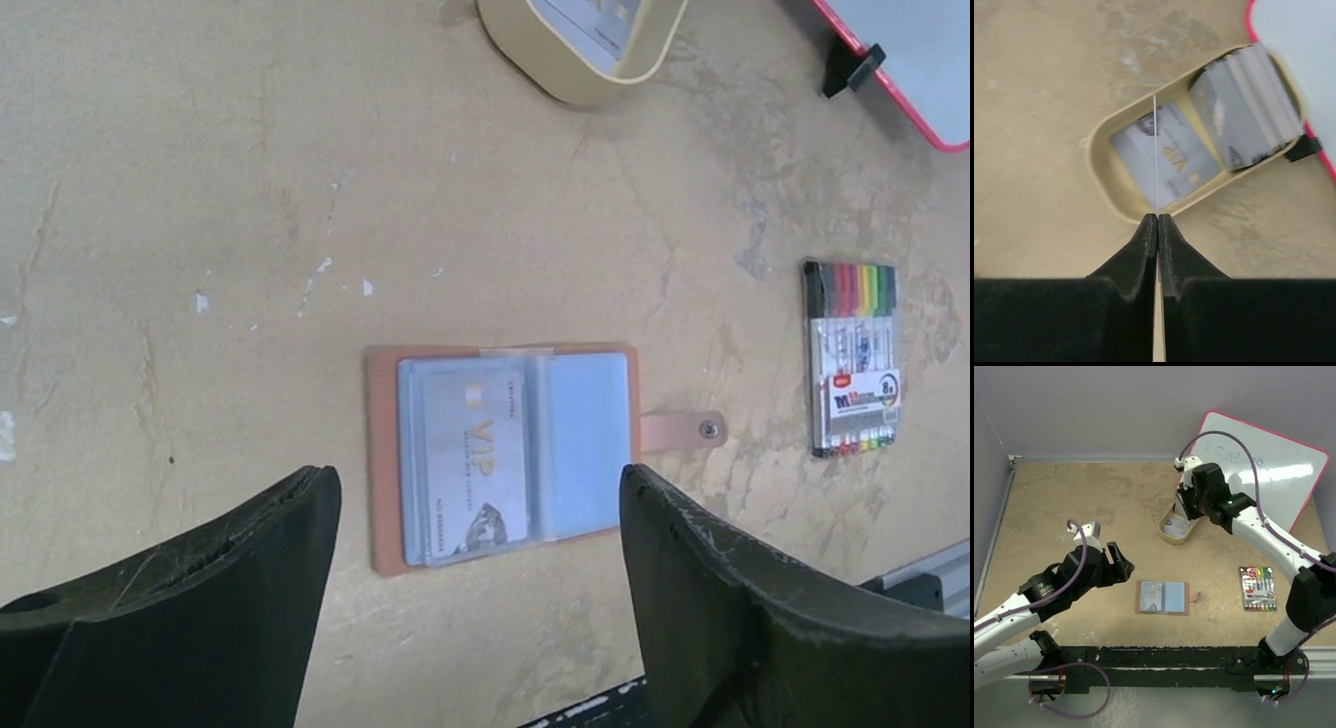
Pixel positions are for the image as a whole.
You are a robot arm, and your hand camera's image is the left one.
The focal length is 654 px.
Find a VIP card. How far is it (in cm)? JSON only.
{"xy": [466, 456], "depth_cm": 31.2}
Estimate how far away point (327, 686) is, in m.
0.29
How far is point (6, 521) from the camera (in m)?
0.23
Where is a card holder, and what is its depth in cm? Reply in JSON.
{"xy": [583, 444], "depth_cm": 34.9}
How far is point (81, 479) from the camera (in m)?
0.24
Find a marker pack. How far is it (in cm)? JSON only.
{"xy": [852, 360], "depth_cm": 47.3}
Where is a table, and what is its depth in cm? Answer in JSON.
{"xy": [163, 227], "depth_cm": 25.7}
